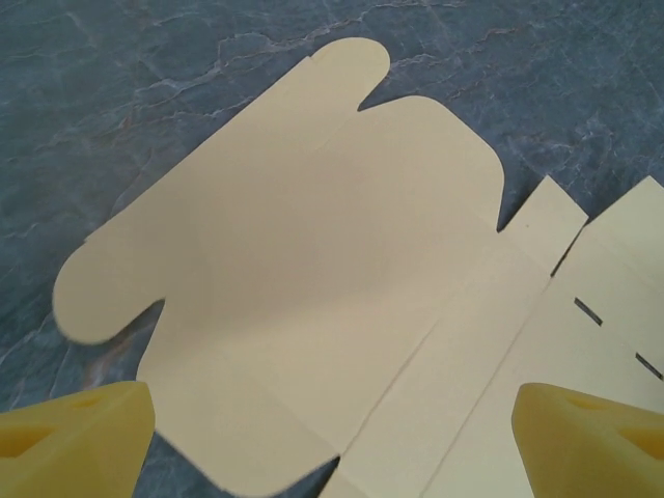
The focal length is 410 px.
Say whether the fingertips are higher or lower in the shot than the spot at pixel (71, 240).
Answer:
Lower.
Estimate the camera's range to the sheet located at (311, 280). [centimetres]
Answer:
19.3cm.
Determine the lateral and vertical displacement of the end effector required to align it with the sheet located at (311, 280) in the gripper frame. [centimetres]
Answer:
1.0cm to the left / 2.5cm down.
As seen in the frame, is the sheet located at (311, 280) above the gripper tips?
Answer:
Yes.
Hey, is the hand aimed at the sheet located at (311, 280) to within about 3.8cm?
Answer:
Yes.
